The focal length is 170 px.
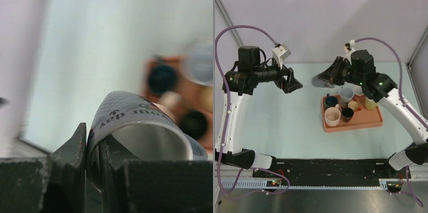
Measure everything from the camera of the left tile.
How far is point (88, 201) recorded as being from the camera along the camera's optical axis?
564mm

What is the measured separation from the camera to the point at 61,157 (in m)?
0.077

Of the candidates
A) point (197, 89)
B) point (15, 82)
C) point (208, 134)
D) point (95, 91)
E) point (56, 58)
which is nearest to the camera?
point (208, 134)

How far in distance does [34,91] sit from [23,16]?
323mm

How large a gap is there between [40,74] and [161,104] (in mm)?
539

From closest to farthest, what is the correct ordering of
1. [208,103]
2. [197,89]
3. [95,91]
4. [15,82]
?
1. [208,103]
2. [197,89]
3. [95,91]
4. [15,82]

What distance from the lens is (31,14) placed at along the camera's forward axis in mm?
747

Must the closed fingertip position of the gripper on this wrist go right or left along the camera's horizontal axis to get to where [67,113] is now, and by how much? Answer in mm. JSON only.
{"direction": "left", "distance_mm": 135}

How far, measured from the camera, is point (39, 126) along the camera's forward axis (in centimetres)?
70.2

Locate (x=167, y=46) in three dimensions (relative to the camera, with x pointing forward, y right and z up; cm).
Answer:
(49.4, 16.9, 16.6)

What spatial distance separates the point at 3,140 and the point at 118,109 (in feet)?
2.642

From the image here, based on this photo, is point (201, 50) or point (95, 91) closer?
point (201, 50)

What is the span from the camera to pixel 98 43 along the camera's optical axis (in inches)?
23.62

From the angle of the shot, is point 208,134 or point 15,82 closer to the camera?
point 208,134

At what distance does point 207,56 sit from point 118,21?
1.028 feet

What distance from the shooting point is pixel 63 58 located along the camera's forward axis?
668mm

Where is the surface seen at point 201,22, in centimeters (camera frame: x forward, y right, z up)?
(46.0, 24.3, 21.6)

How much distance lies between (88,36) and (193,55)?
0.376 metres

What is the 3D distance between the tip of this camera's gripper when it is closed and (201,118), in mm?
294

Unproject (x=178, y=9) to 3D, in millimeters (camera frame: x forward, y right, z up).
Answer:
(489, 196, 268)

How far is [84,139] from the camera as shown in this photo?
0.106 meters

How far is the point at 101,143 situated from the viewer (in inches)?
3.96

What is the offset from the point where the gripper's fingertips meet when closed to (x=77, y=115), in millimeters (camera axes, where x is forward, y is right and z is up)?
(470, -95, -15)

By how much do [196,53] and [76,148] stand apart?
1.236ft

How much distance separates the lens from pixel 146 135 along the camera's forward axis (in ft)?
0.530

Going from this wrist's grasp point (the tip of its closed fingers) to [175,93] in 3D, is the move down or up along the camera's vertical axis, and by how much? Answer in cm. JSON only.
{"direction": "up", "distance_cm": 4.6}

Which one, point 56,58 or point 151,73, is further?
point 56,58
